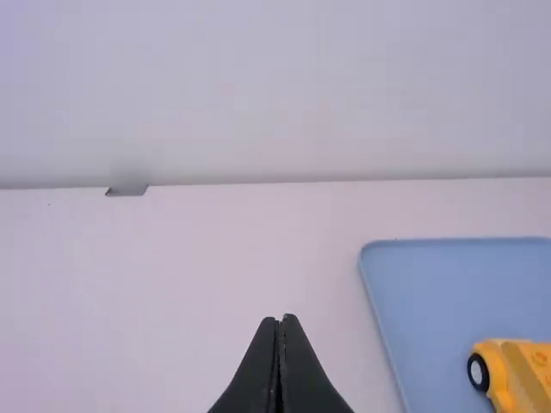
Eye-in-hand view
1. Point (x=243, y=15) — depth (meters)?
0.456 meters
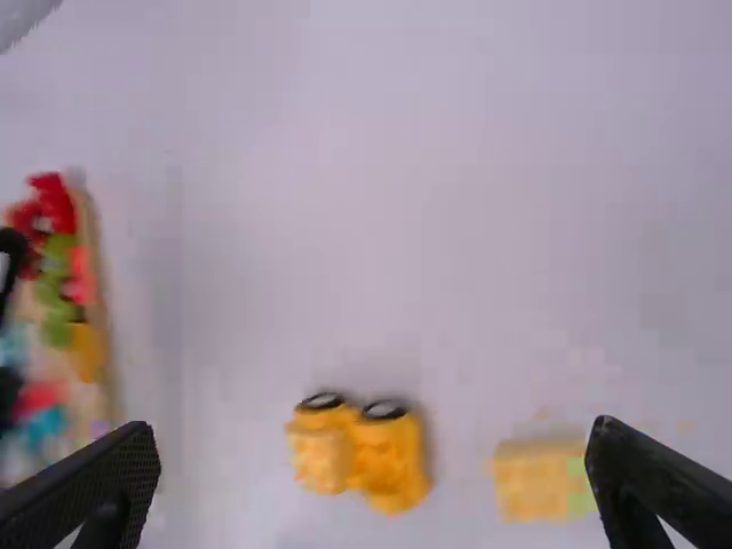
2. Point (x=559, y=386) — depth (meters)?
0.223 meters
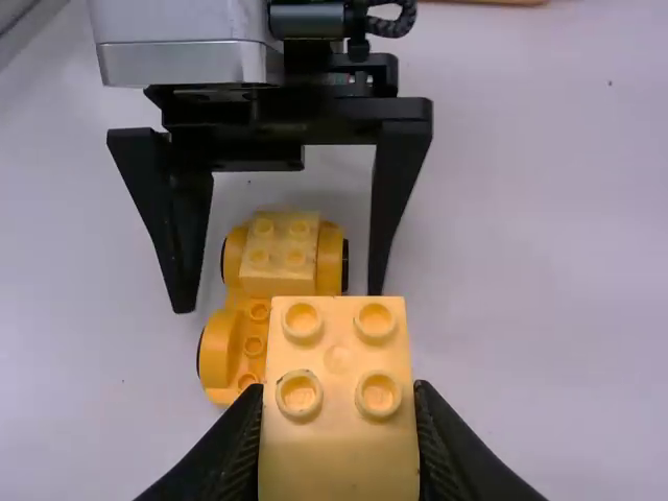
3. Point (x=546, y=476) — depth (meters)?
0.164 meters
